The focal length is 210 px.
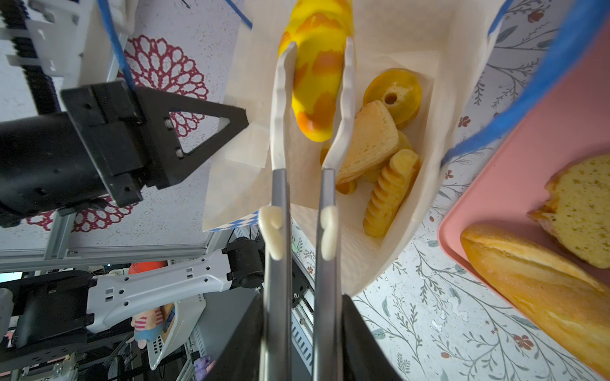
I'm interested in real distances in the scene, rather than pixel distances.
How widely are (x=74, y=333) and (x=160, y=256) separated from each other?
16.60 inches

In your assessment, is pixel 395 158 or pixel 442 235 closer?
pixel 395 158

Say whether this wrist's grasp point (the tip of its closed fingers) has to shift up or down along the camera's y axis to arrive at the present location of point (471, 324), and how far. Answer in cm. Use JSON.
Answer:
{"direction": "down", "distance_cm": 12.6}

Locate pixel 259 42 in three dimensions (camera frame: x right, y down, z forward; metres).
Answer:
(-0.039, -0.119, 0.189)

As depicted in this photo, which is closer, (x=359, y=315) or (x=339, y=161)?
(x=359, y=315)

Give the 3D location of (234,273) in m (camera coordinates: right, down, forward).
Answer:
(-0.123, 0.149, 0.383)

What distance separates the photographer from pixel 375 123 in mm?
309

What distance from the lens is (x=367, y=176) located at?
0.342m

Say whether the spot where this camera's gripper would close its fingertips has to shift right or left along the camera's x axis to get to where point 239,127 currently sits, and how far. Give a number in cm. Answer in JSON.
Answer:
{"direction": "left", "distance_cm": 5.5}

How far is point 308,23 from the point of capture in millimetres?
137

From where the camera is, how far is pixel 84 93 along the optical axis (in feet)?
0.350

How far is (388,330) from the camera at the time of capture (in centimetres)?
35.3

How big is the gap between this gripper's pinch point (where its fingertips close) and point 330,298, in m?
0.025

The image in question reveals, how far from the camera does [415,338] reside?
1.073 feet

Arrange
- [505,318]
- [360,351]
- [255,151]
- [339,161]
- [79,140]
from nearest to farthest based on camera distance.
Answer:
[360,351] → [339,161] → [79,140] → [255,151] → [505,318]

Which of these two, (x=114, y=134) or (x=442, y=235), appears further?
(x=442, y=235)

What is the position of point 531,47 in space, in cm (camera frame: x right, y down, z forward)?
(31.4, -17.8, 29.2)

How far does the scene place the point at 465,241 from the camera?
0.286m

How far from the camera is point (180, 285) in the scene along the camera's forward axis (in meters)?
0.347

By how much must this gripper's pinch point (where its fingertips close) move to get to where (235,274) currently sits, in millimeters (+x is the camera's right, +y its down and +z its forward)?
(-120, 99, 289)

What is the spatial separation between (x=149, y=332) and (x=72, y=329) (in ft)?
1.620

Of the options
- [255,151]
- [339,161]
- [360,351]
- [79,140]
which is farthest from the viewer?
[255,151]

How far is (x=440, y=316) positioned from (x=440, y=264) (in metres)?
0.069

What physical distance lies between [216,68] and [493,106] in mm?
545

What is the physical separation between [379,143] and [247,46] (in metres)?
0.200

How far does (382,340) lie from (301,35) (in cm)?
42.0

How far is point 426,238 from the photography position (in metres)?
0.337
